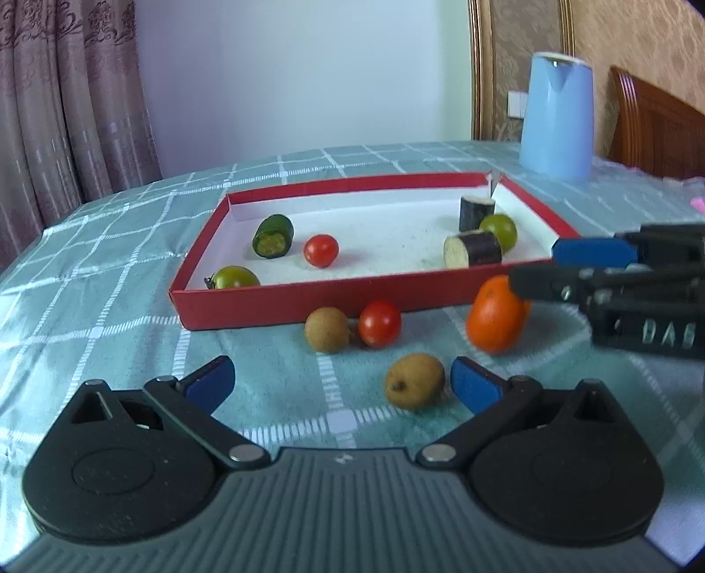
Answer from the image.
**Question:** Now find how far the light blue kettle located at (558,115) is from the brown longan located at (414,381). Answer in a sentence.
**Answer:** The segment joining the brown longan located at (414,381) and the light blue kettle located at (558,115) has a length of 55.0 cm.

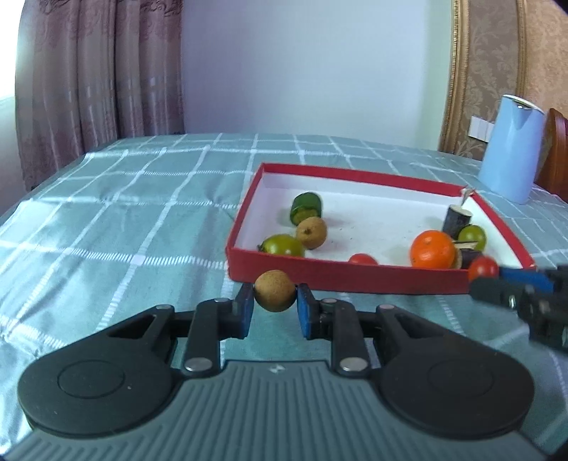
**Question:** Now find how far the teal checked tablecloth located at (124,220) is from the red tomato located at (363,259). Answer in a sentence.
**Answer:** The segment joining the red tomato located at (363,259) and the teal checked tablecloth located at (124,220) has a length of 25.5 cm.

